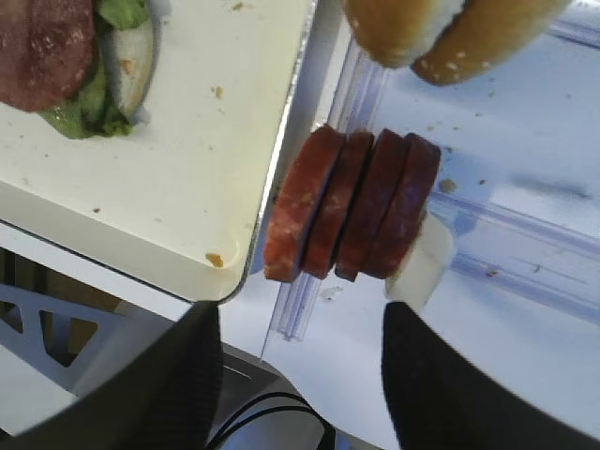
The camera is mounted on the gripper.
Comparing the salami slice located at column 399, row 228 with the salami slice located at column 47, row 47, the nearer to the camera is the salami slice located at column 399, row 228.
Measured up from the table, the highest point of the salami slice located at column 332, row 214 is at 2.5 in.
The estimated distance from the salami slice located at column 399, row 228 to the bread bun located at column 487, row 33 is 2.8 in.
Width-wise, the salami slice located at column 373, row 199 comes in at 0.4 in.
